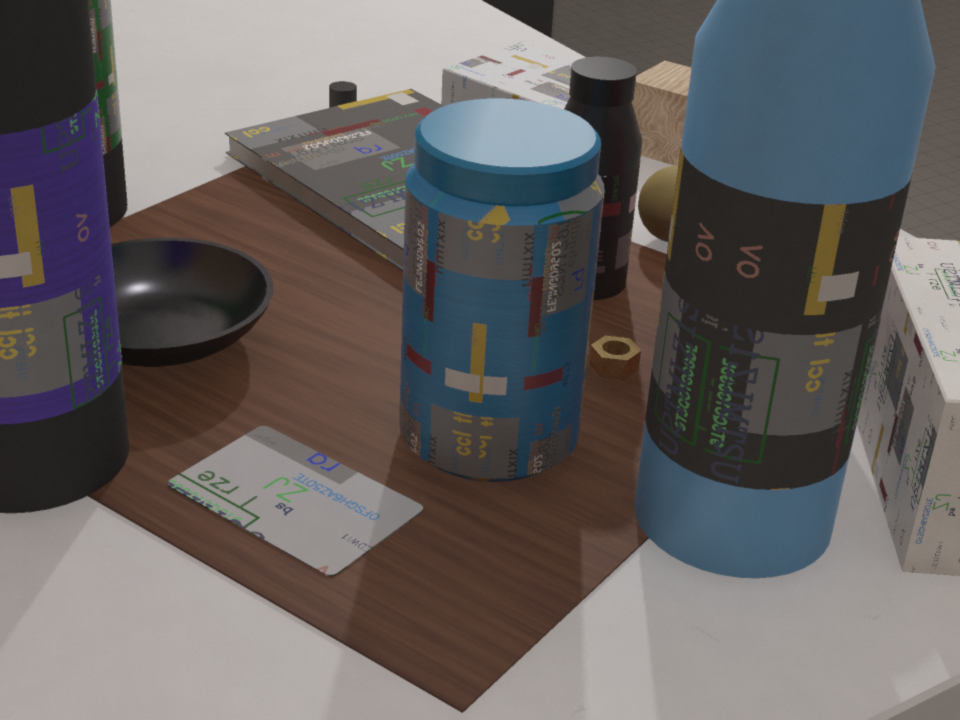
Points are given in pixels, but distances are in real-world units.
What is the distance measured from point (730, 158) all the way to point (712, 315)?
5.6cm

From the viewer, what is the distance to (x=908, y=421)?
0.545 metres

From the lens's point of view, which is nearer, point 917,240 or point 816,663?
point 816,663

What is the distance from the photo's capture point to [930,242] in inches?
23.83

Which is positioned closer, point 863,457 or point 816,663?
point 816,663

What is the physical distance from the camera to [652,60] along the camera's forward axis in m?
3.537

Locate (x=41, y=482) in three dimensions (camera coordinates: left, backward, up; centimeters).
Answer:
(16.2, -53.8, -4.5)

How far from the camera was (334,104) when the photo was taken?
0.888m

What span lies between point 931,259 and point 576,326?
15.7 cm

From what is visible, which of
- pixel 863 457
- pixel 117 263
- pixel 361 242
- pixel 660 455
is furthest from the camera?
pixel 361 242

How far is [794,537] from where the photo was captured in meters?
0.525

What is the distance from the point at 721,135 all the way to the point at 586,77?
20.7 centimetres

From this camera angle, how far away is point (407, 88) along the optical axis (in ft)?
3.069

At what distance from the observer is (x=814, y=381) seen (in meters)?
0.488

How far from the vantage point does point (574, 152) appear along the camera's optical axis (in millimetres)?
516

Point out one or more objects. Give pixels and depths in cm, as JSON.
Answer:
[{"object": "cap", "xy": [342, 93], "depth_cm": 88.3}, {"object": "nut", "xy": [615, 357], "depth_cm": 64.0}]

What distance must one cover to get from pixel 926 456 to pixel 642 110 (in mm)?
380

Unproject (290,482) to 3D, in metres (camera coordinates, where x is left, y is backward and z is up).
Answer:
(0.073, -0.565, -0.047)
